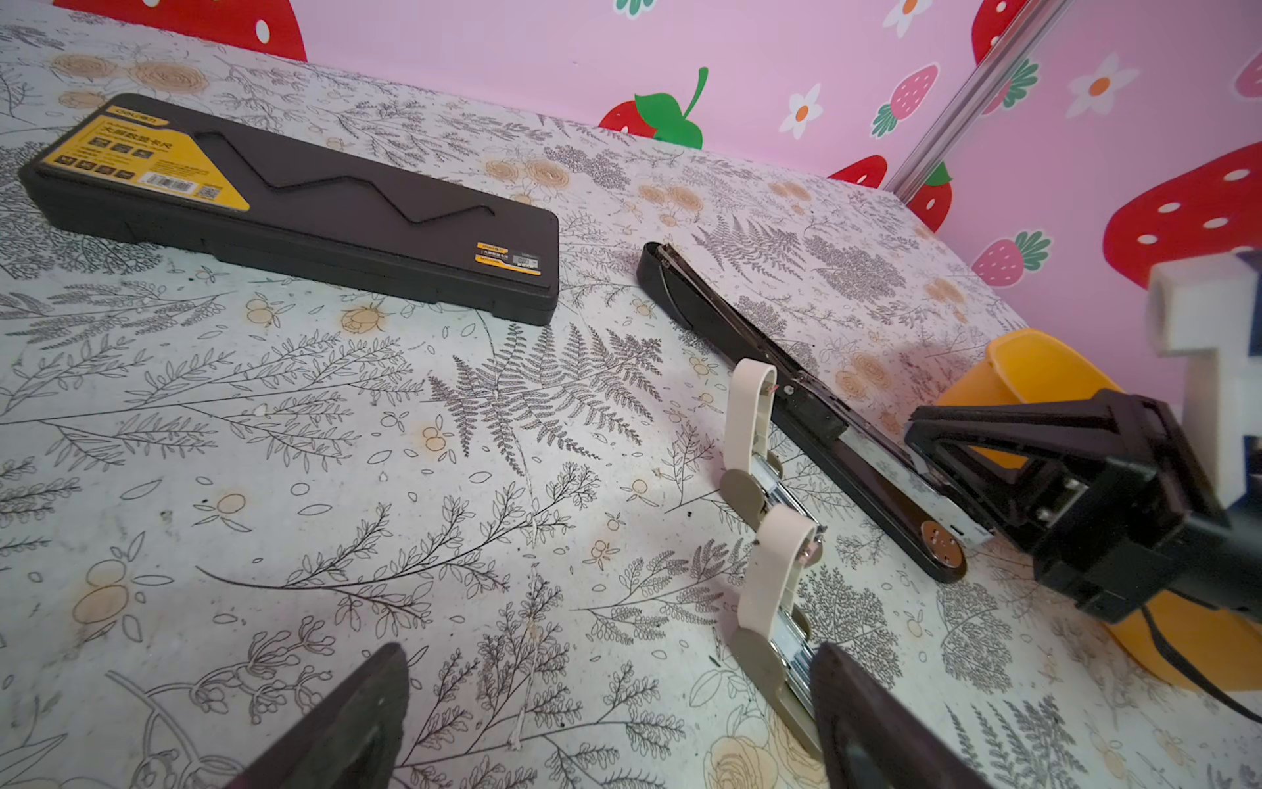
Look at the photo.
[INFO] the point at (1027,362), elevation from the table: 5.1 centimeters
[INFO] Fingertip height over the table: 9.6 centimeters
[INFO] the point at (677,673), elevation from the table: 0.0 centimeters
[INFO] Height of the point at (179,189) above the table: 2.6 centimeters
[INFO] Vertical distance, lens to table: 19.6 centimeters
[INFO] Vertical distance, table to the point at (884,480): 2.1 centimeters
